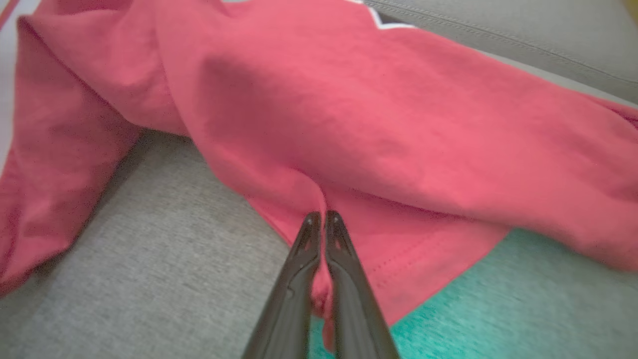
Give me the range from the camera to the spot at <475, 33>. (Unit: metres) About 0.317 metres.
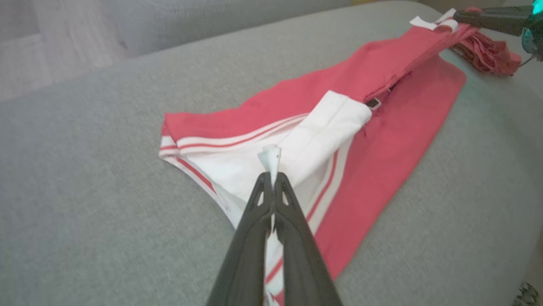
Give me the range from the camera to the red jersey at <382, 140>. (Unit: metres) About 0.223 metres.
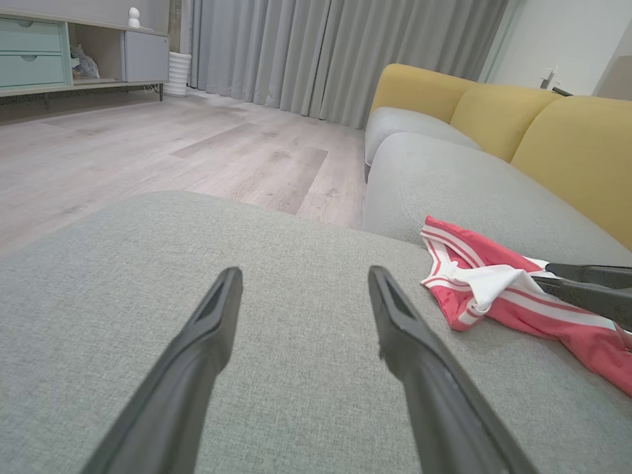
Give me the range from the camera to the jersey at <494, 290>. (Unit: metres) About 0.253 metres.
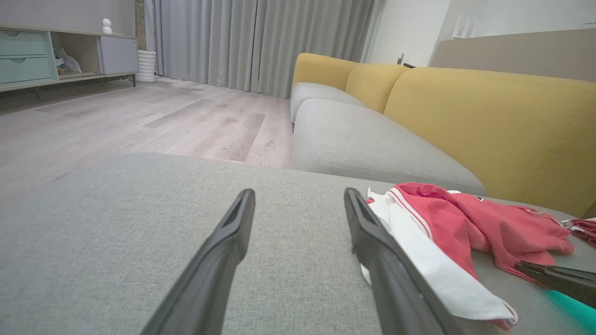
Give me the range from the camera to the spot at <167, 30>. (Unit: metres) About 3.067 metres.
